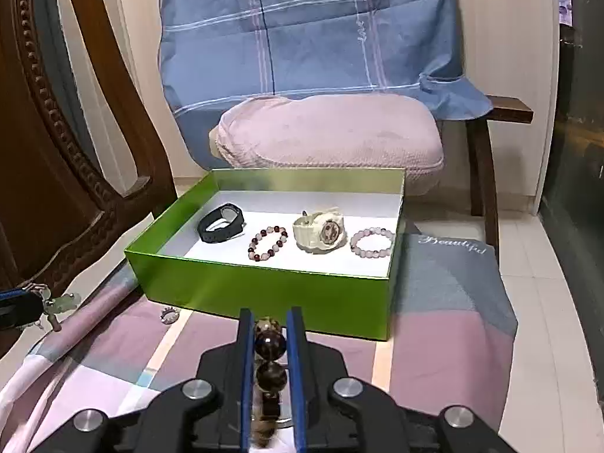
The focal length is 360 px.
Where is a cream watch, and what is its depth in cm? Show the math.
Pixel: (318, 232)
Edge pixels: (293, 236), (344, 227)
Apparent size = sqrt((344 - 293)^2 + (236 - 227)^2) = 52 px
Real size: about 6.1 cm
Distance from the camera = focal length * real size / apparent size = 360 * 6.1 / 52 = 42.2 cm
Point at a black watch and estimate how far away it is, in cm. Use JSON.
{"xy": [230, 213], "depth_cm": 50.6}
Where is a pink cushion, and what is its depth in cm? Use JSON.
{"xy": [337, 129], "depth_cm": 56.6}
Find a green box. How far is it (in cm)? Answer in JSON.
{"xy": [351, 306], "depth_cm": 28.9}
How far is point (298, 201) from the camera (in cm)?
49.2
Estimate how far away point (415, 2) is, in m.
0.832
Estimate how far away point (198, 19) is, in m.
1.024
